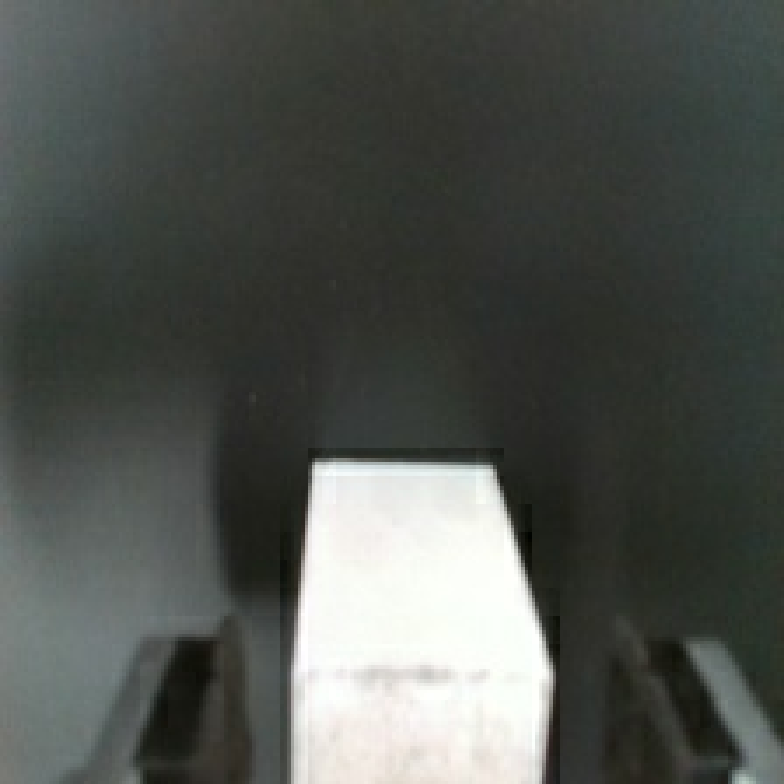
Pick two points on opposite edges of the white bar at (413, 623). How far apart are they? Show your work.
Actual span ≈ 3.1 cm
Endpoints: (299, 623), (537, 623)
Span in the image = 537 − 299 = 238 px
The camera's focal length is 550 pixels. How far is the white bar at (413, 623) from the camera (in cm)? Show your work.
Depth = focal length × actual span ÷ span in the image = 550 × 3.1 ÷ 238 = 7.2 cm
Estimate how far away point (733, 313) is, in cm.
9.2
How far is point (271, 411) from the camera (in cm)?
8.9
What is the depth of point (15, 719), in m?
0.10
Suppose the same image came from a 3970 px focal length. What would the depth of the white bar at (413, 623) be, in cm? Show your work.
Depth = focal length × actual span ÷ span in the image = 3970 × 3.1 ÷ 238 = 51.7 cm
